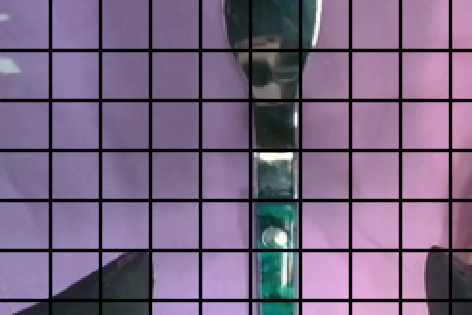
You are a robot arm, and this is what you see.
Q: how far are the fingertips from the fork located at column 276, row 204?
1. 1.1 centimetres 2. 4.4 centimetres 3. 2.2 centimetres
3. 2.2 centimetres
